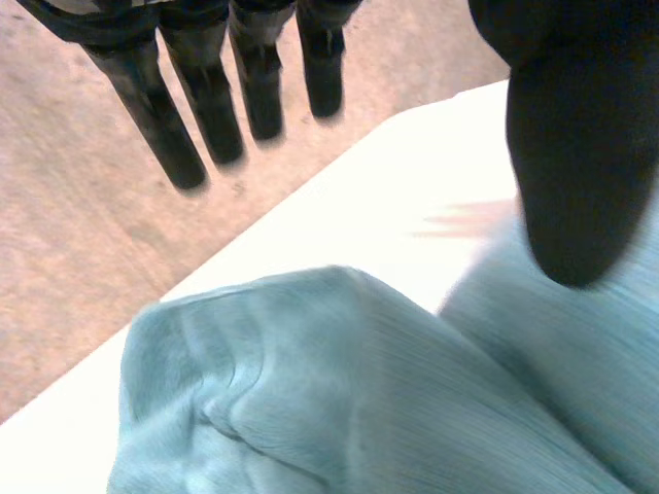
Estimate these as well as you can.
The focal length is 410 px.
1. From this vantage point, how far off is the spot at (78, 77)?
I'd estimate 58.0 cm.
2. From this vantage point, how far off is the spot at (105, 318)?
I'd estimate 62.3 cm.
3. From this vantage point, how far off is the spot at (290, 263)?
I'd estimate 52.5 cm.
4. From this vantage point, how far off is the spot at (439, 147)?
I'd estimate 61.2 cm.
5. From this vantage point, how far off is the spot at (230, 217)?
I'd estimate 73.5 cm.
